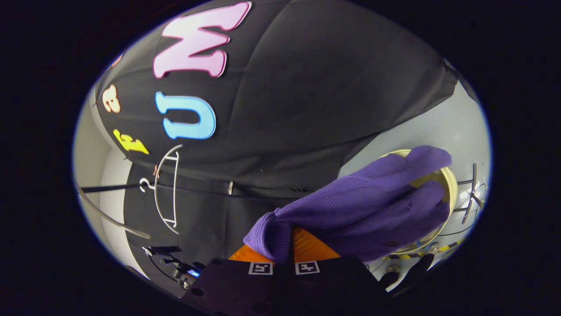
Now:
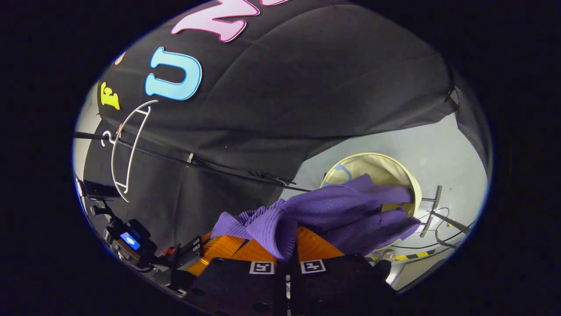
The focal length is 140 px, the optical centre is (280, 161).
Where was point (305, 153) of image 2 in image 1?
[341, 159]
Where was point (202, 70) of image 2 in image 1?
[212, 107]
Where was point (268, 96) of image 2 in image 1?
[284, 116]
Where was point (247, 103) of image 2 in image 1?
[267, 127]
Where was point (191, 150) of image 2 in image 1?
[229, 179]
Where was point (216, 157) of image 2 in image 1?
[255, 181]
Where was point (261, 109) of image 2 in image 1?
[283, 130]
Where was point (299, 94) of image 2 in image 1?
[312, 107]
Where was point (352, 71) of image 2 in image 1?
[352, 68]
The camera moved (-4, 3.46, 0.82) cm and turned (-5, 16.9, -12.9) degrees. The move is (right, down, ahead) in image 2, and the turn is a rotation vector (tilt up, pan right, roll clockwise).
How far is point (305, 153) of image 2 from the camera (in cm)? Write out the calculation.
Same point in image 1: (341, 159)
Lens distortion: small
With the camera's turn undone = (341, 159) rotated by (5, -16.9, 12.9) degrees = (297, 156)
Parallax in x = 297 - 305 = -8 px, too small to triangulate
Depth ~ 117.8 cm
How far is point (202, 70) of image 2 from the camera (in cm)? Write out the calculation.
Same point in image 1: (212, 107)
Lens distortion: too large to triangulate
Depth ~ 33.5 cm
